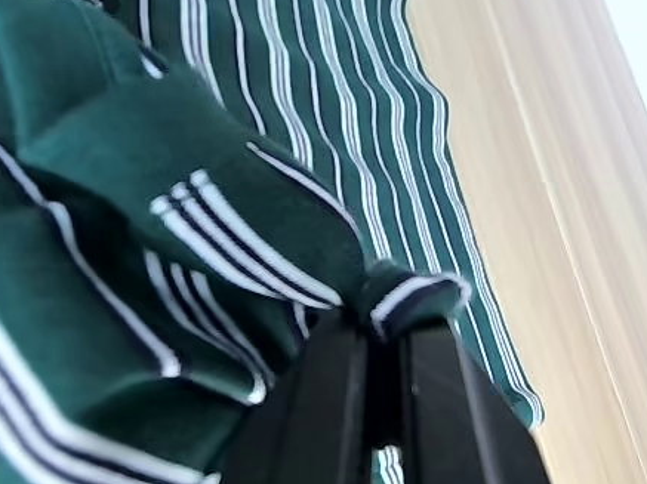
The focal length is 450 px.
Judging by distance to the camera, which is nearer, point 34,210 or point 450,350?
point 450,350

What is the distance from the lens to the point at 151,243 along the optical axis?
0.100 meters

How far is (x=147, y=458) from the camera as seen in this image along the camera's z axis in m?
0.092

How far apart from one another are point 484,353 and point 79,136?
0.745 ft

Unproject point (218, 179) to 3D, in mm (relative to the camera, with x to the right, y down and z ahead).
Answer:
(-22, -13, 96)

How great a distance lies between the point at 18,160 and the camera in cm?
10.7

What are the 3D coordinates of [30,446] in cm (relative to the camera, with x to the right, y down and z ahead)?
(-5.6, 3.9, 8.6)

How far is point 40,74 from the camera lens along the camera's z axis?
111 mm

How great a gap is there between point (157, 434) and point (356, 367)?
0.052m

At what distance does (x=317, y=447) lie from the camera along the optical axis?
0.060 metres

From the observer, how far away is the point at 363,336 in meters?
0.079

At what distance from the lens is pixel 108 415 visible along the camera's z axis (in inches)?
3.60

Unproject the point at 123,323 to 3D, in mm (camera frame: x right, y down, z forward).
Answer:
(-44, 18, 99)

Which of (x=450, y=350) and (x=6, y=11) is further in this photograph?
(x=6, y=11)

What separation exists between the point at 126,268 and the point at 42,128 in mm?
36

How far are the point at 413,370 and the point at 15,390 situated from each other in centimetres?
7.7

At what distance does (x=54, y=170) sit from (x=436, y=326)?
88mm

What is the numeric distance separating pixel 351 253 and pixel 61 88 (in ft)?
0.254

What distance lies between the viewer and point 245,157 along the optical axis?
9.8 cm

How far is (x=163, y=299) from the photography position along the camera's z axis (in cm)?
10.7

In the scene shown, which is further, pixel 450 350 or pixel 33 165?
pixel 33 165
